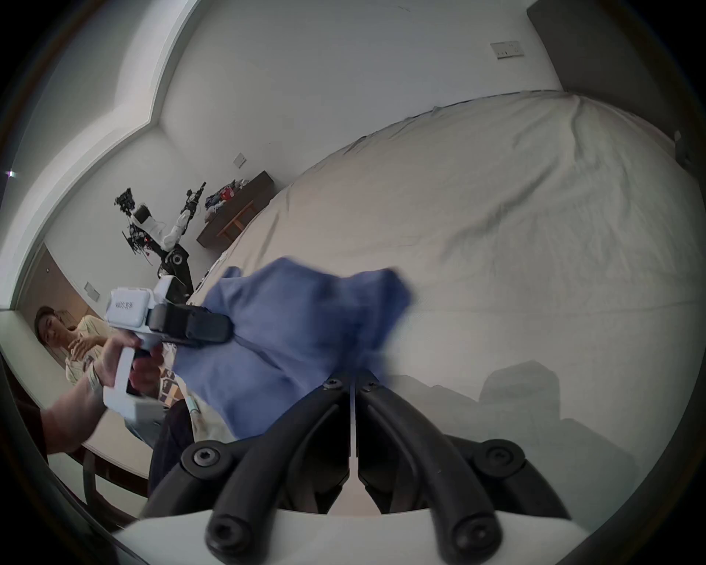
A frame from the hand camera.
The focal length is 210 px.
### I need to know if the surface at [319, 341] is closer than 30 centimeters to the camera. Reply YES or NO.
YES

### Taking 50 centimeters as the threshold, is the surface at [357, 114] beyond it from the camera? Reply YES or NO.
YES

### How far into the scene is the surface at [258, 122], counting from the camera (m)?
1.189 meters

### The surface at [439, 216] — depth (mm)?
221 millimeters

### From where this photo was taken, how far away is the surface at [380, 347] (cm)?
15.3 centimeters

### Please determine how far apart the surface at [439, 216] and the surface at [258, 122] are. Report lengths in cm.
172.7 centimeters

